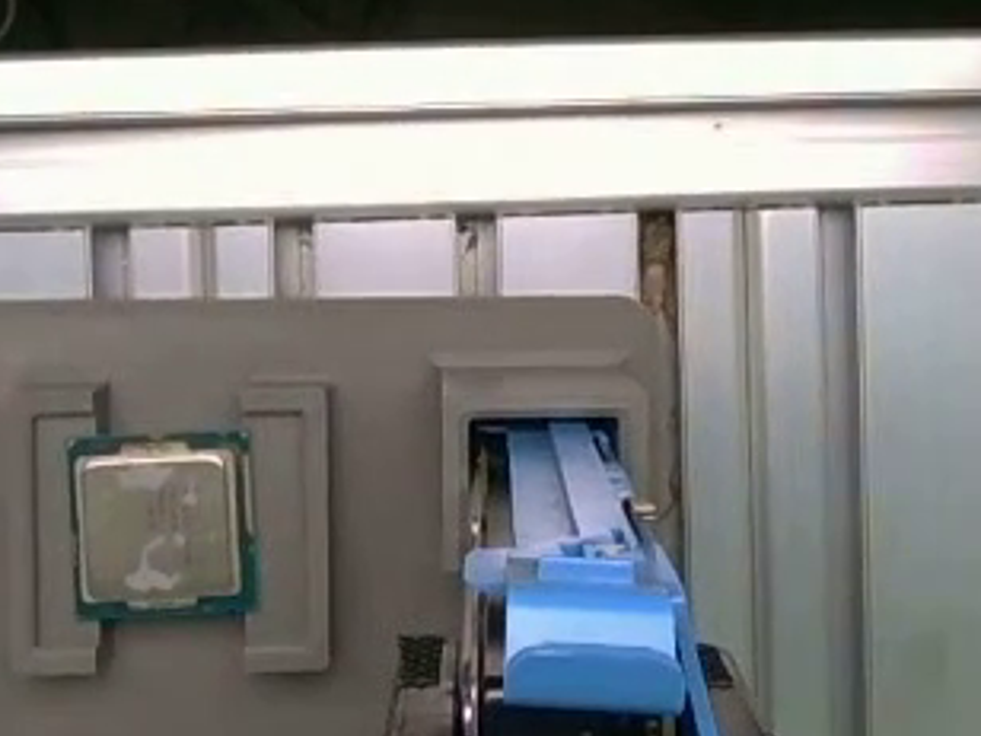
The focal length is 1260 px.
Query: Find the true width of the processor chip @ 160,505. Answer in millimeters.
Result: 35mm
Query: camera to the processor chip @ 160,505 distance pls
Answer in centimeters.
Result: 25.5cm
